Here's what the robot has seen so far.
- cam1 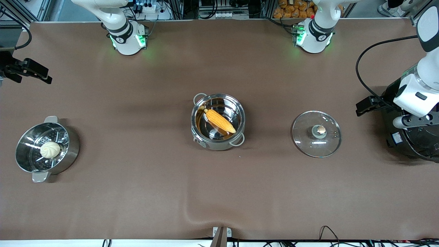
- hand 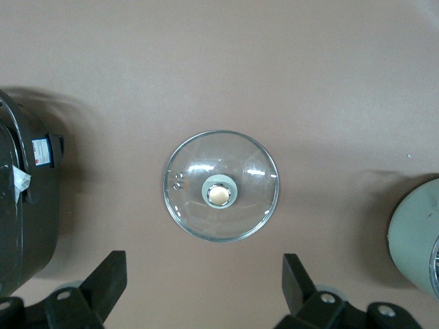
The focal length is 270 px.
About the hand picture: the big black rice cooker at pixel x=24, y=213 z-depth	42.6 cm
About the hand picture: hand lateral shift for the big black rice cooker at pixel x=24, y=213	left 30.9 cm
